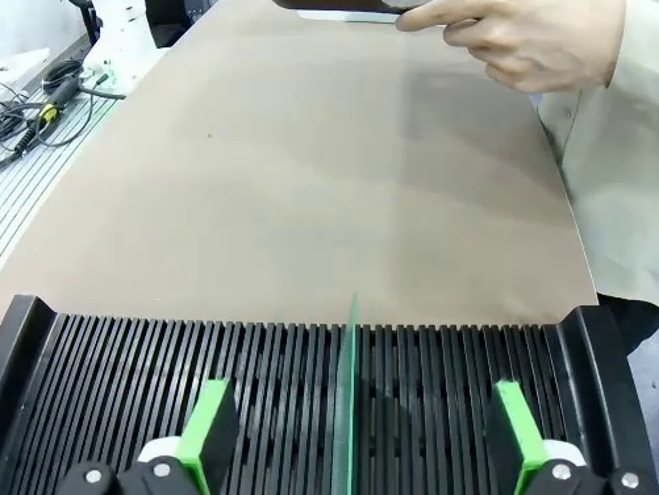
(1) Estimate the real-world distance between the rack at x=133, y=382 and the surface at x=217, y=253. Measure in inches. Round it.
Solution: 6 inches.
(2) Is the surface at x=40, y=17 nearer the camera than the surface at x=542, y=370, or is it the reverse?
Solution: The surface at x=542, y=370.
